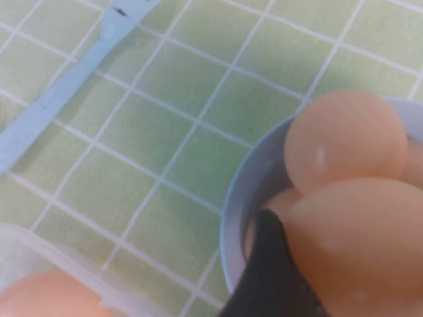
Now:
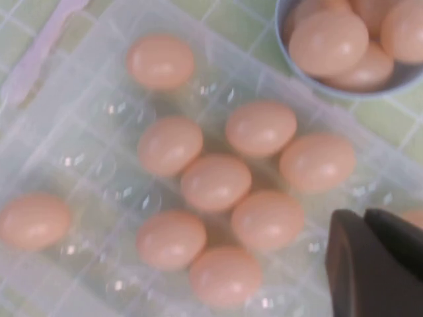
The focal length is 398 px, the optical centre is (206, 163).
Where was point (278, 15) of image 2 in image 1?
[237, 232]
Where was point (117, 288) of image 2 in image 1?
out of view
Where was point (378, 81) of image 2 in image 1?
out of view
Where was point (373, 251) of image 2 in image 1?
on the gripper
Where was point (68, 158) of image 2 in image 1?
out of view
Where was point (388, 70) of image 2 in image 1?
out of view
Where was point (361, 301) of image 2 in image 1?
on the gripper
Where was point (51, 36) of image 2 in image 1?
out of view
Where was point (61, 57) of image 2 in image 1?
out of view
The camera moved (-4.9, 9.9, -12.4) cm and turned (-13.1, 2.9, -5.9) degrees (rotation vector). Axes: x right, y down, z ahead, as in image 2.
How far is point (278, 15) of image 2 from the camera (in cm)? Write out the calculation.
Same point in image 1: (237, 232)
Lens distortion: small
Without the rotation = (237, 232) rotated by (13.1, -2.9, 5.9) degrees = (214, 142)
Disparity in y = 142 - 15 = 127 px
Pixels from centre = 142 - 163 = -21 px
Depth = (focal length * move down - pixels from centre * move ahead) / disparity = (398 * 9.9 - (-21) * (-12.4)) / 127 = (3940.2 - 260.4) / 127 = 3679.8 / 127 = 29.0 cm
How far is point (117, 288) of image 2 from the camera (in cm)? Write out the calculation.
Same point in image 1: out of view, so can't triangulate
Estimated depth ≈ 32.6 cm
